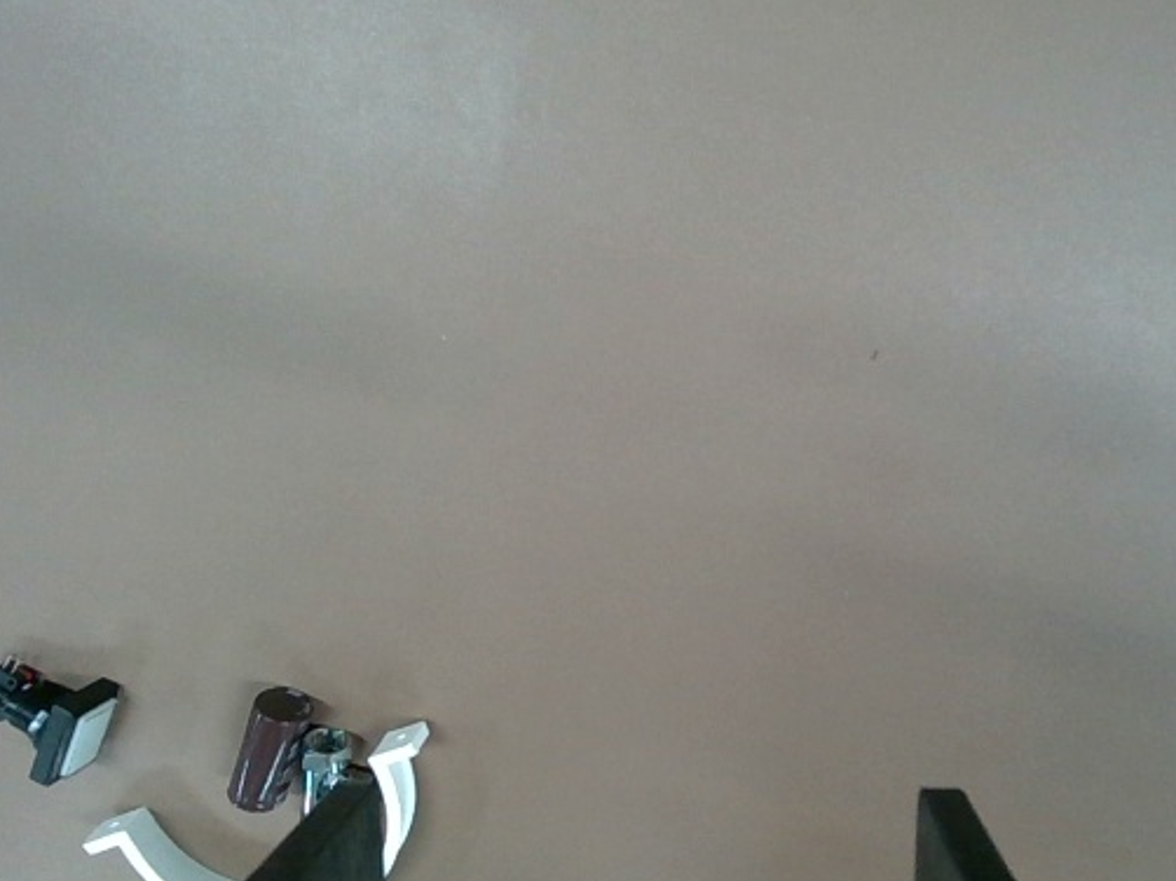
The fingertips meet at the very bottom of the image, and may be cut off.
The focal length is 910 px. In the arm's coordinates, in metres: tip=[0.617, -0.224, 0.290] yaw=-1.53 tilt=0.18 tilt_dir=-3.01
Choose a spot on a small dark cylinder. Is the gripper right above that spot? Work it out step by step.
Small dark cylinder: at (268, 748)
Where the gripper would land: (673, 461)
Error right in the picture ≈ -0.215 m
Error up in the picture ≈ -0.143 m
Picture right, in the arm's axes = (cos(yaw), sin(yaw)) = (cos(-1.53), sin(-1.53)) = (0.041, -0.999)
Picture up, in the arm's axes = (-sin(yaw), cos(yaw)) = (0.999, 0.041)
Move = error right × picture right + error up × picture up = -0.215 × (0.041, -0.999) + (-0.143) × (0.999, 0.041) = (-0.152, 0.209) m
Goal = tip + move = (0.617, -0.224) + (-0.152, 0.209) = (0.465, -0.015) m
Distance to move = √((-0.152)² + 0.209²) = 0.258 m
Lined up (within 0.02 m)? 0.258 ≥ 0.02, so no
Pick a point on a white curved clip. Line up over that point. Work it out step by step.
White curved clip: at (401, 809)
Where the gripper would land: (673, 461)
Error right in the picture ≈ -0.153 m
Error up in the picture ≈ -0.188 m
Picture right, in the arm's axes = (cos(yaw), sin(yaw)) = (cos(-1.53), sin(-1.53)) = (0.041, -0.999)
Picture up, in the arm's axes = (-sin(yaw), cos(yaw)) = (0.999, 0.041)
Move = error right × picture right + error up × picture up = -0.153 × (0.041, -0.999) + (-0.188) × (0.999, 0.041) = (-0.194, 0.145) m
Goal = tip + move = (0.617, -0.224) + (-0.194, 0.145) = (0.423, -0.079) m
Distance to move = √((-0.194)² + 0.145²) = 0.242 m
Lined up to begin with (within 0.02 m)? 0.242 ≥ 0.02, so no
